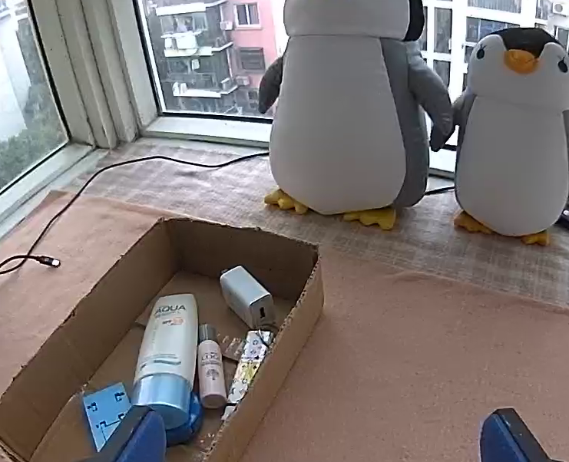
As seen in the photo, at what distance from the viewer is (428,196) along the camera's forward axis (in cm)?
53.5

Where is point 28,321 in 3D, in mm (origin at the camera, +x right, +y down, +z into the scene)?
(-274, 88, 445)

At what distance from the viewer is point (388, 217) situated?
498mm

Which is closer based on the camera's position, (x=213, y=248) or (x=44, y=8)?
(x=213, y=248)

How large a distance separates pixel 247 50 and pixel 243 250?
0.345 metres

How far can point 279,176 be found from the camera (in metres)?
0.527

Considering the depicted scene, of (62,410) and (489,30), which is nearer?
(62,410)

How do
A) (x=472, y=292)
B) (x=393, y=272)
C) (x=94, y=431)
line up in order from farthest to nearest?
(x=393, y=272)
(x=472, y=292)
(x=94, y=431)

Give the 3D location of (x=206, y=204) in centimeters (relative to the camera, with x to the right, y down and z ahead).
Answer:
(-9.5, -3.3, 57.3)

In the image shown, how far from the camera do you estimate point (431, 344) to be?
1.195ft

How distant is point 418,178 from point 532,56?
177mm

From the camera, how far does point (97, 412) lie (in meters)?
0.327

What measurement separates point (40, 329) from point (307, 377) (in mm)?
281

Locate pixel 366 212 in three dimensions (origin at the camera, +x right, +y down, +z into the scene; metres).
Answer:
(0.088, -0.021, 0.507)

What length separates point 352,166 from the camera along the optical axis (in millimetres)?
474

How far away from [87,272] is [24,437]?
0.220 metres

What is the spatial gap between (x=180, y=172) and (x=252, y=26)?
22.4 centimetres

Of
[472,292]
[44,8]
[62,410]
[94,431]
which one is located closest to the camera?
[94,431]

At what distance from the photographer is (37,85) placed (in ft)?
2.141

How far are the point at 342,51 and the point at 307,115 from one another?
3.02 inches

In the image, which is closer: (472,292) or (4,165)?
(472,292)

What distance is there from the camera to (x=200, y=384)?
34.0 centimetres

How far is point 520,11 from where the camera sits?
16.84 inches
